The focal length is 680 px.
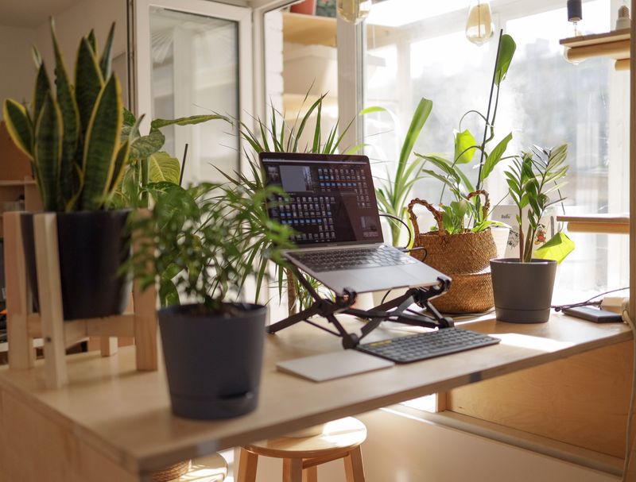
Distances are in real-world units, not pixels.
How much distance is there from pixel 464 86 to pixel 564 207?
27.0 inches

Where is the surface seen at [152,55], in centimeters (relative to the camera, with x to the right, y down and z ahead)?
(-81, -91, 334)

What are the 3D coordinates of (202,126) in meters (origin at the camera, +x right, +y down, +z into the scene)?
(-0.60, -0.60, 3.55)

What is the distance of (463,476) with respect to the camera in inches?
80.4

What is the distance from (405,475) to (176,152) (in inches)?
80.2

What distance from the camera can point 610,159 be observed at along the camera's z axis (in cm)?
221

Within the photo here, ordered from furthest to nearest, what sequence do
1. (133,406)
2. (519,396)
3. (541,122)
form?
(541,122), (519,396), (133,406)

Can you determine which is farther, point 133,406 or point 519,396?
point 519,396

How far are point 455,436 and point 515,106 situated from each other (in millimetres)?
1202

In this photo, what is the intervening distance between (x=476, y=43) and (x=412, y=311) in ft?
3.82

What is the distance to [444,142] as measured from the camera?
110 inches

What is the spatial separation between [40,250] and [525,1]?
1.98m

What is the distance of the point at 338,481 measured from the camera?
2.37 metres

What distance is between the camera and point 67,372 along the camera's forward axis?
1.25 m

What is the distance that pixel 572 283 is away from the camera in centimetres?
232

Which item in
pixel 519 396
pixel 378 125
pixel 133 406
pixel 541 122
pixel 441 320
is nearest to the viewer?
pixel 133 406

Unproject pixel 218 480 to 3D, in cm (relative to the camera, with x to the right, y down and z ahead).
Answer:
(-27, 65, 186)

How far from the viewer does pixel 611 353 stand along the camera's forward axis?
1.77 meters

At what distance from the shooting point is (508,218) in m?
2.19

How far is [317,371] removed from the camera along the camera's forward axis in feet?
3.94

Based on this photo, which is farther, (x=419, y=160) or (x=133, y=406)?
(x=419, y=160)

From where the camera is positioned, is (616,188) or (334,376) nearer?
(334,376)

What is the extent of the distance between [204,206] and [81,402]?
361 millimetres
